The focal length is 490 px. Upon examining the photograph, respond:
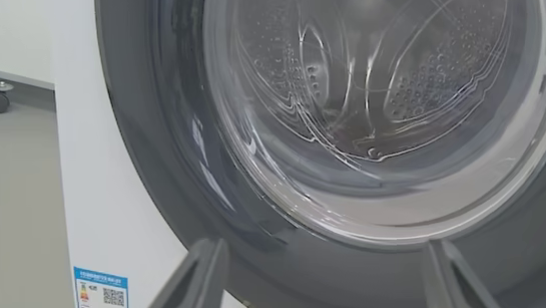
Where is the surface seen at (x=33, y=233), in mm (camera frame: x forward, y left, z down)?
(809, 373, 126)

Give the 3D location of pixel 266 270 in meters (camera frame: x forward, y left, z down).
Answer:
(0.439, 0.004, 0.105)

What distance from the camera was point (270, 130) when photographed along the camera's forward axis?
0.496 meters

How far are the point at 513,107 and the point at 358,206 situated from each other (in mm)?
170

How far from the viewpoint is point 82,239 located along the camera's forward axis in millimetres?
570

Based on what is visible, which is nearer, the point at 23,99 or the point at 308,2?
the point at 308,2

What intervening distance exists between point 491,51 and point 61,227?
0.704m

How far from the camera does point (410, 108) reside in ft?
1.556

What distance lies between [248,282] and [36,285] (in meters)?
0.420

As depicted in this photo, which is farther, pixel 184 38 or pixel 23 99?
pixel 23 99

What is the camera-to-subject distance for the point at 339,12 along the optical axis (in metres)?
0.454

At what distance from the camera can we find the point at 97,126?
20.07 inches

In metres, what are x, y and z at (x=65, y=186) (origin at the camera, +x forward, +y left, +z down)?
(0.543, 0.215, 0.035)

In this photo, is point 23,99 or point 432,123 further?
point 23,99

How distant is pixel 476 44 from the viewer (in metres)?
0.435

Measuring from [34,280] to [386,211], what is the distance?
20.71 inches

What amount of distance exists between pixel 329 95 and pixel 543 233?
0.239 meters

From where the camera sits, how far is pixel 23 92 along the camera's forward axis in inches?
47.04

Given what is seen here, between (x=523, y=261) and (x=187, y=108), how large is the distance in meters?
0.319

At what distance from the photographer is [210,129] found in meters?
0.481

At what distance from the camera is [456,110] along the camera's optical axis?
0.461 meters
